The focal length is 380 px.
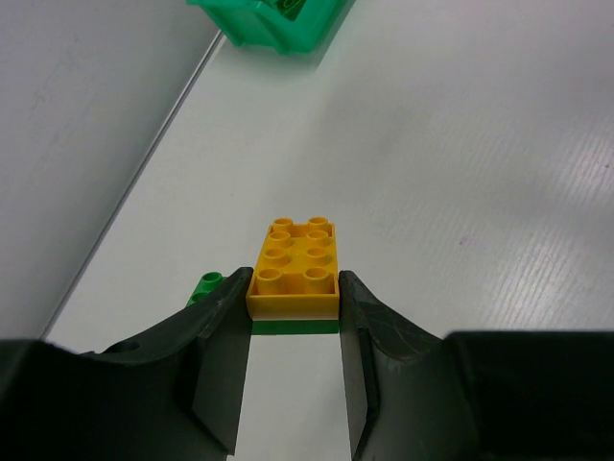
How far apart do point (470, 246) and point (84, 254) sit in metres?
0.556

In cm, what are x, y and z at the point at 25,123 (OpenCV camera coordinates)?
(-36.0, -14.2, 46.9)

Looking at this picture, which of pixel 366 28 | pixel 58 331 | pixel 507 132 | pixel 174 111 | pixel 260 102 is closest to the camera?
pixel 507 132

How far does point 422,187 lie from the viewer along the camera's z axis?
313 millimetres

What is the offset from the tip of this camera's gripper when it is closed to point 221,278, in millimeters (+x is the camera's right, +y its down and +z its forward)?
(-33, 2, 16)

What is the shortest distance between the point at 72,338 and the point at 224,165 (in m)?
0.307

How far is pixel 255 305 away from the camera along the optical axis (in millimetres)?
126

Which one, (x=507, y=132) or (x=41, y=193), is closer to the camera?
(x=507, y=132)

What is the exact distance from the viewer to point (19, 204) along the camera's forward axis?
0.496 meters

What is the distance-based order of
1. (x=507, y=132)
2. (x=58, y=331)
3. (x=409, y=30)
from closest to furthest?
(x=507, y=132)
(x=409, y=30)
(x=58, y=331)

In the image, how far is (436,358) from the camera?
1.59 inches

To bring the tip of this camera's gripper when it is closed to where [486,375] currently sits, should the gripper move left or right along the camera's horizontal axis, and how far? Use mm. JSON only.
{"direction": "right", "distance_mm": 21}

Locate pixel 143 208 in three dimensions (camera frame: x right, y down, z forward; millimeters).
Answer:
(-222, -36, 500)

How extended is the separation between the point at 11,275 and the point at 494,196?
61.2 cm

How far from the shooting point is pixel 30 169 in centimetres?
49.0

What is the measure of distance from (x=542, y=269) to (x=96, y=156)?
56.7 cm

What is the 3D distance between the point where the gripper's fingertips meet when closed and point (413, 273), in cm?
17.0

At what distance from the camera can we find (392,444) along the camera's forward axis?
6.3 centimetres

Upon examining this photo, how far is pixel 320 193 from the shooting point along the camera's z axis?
1.190 ft

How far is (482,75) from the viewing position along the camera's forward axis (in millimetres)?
319

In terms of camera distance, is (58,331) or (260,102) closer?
(260,102)

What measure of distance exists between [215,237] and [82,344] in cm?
23.8

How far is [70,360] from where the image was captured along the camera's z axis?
0.041 metres

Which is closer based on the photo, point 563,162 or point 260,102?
point 563,162

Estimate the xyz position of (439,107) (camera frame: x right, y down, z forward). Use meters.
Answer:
(0.115, -0.113, 0.329)

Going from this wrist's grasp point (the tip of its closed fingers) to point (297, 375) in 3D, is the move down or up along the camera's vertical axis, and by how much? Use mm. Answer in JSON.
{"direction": "down", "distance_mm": 101}

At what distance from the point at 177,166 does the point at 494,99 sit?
375 millimetres
